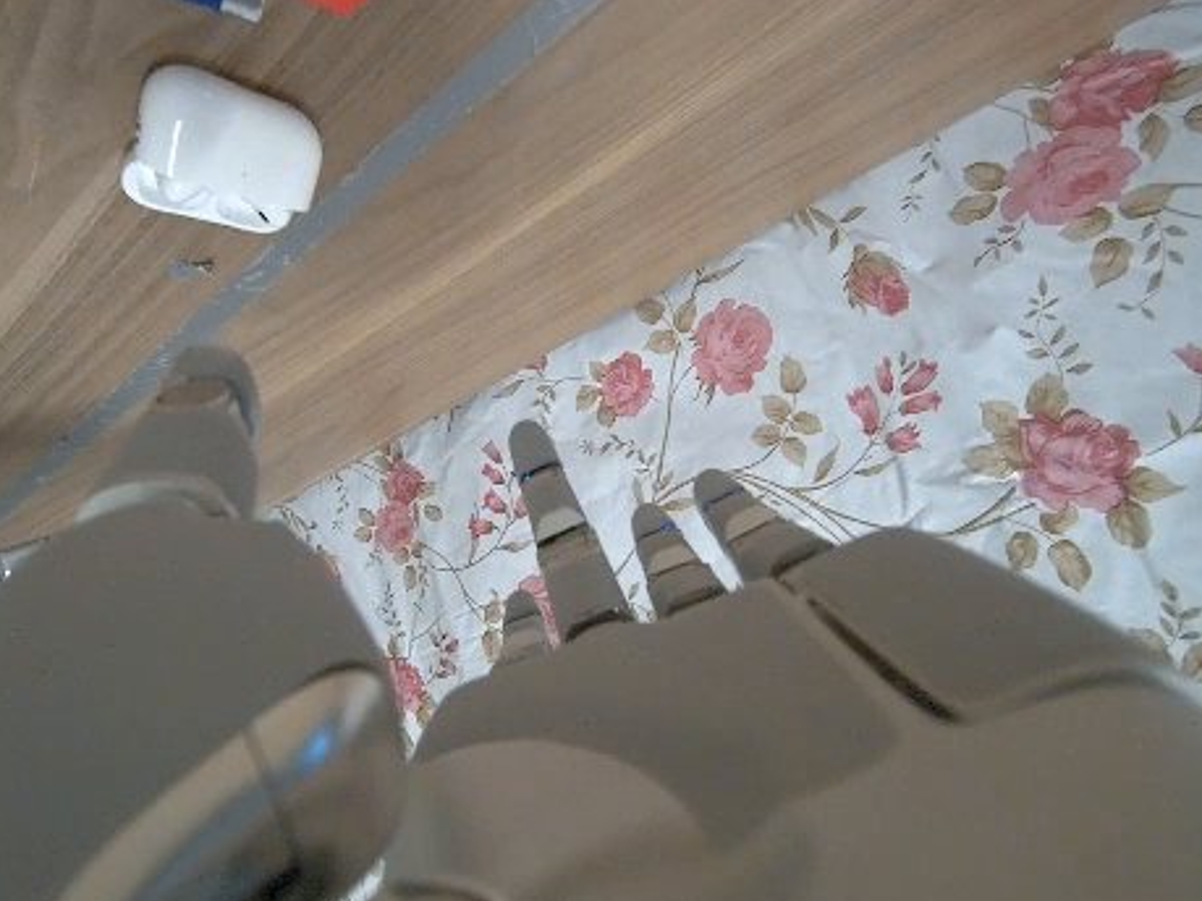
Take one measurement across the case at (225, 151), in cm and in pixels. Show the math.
Physical size: about 4.7 cm
Edges: (210, 220), (240, 85)
Apparent size = sqrt((240 - 210)^2 + (220 - 85)^2) = 138 px
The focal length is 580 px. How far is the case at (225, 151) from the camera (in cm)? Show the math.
Distance from the camera = focal length * physical size / apparent size = 580 * 4.7 / 138 = 19.8 cm
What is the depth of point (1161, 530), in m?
0.328
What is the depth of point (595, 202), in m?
0.332
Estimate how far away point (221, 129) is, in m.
0.196
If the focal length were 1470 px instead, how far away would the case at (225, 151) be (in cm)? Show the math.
Distance from the camera = focal length * physical size / apparent size = 1470 * 4.7 / 138 = 50.1 cm
